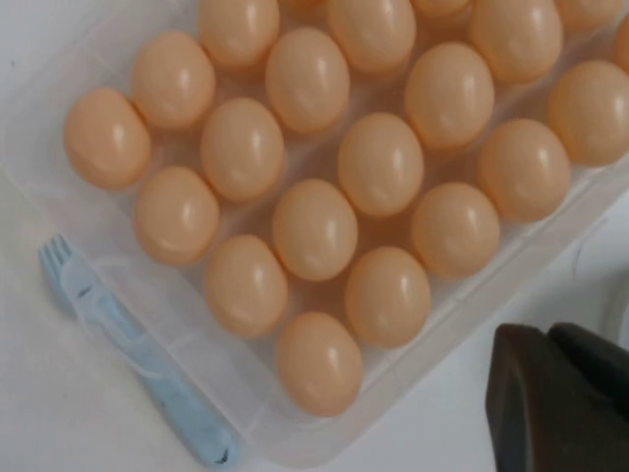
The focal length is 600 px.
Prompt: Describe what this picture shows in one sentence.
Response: A clear plastic tray full of peach-orange eggs sits on a white surface beside a light blue fork, with dark gripper fingers at the lower right.

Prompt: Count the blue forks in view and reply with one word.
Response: One

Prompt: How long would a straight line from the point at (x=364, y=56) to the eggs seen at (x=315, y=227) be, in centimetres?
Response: 8.9cm

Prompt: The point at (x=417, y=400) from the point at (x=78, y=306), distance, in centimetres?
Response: 20.5cm

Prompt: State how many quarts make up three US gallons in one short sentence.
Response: Three US gallons make up 12 quarts.

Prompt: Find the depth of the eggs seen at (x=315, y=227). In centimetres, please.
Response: 27.3cm

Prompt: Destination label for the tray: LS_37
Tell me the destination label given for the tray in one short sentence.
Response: The destination label for the tray is LS_37.

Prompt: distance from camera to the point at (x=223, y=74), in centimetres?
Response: 31.2cm

